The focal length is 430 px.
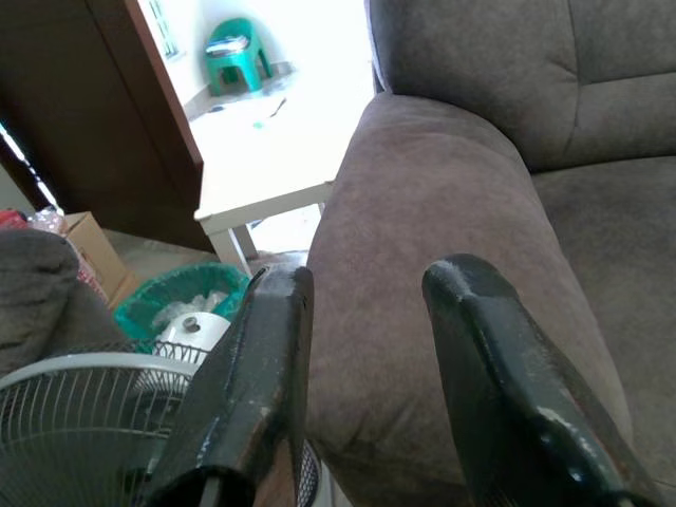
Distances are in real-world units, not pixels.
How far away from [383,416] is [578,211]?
0.45m

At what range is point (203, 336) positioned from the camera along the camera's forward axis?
1.732 feet

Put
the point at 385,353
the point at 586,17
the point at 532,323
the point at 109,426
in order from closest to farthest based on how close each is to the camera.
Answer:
the point at 532,323, the point at 385,353, the point at 109,426, the point at 586,17

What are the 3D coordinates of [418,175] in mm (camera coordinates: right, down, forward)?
(84, -81, 474)

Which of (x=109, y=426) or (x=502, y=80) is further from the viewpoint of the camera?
(x=502, y=80)

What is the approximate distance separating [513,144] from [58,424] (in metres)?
0.68

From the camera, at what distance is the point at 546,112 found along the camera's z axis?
2.136ft

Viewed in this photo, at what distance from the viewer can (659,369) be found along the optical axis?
386 mm

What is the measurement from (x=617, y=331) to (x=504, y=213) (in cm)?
16.0

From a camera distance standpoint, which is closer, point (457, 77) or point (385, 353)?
point (385, 353)

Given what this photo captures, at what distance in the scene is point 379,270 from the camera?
0.35 metres

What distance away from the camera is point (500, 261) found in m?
0.36

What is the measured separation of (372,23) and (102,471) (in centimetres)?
70.8

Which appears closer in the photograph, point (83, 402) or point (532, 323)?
point (532, 323)

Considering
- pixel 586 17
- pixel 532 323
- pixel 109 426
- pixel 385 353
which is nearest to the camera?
pixel 532 323

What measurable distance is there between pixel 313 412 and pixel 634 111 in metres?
0.65

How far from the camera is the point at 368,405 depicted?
0.940 feet

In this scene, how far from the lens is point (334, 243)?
407mm

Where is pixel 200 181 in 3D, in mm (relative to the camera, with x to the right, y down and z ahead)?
(-405, -193, 1212)

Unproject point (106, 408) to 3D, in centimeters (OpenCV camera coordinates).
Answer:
(-19.1, 12.9, 34.2)

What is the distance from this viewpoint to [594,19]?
2.004ft

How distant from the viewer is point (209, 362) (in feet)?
0.22
